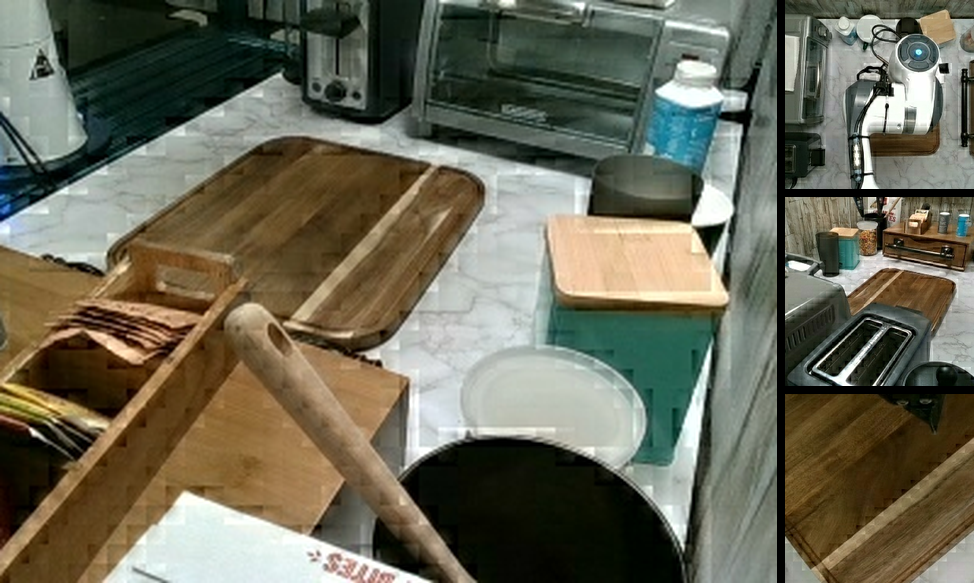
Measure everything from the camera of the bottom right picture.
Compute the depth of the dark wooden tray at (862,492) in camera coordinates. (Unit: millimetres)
444 millimetres.

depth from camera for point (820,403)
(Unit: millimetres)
474 millimetres.

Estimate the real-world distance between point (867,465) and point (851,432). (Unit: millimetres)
50 millimetres.

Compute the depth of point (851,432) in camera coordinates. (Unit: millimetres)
460 millimetres.

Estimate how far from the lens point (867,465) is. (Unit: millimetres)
449 millimetres.

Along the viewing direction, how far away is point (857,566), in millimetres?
431 millimetres.

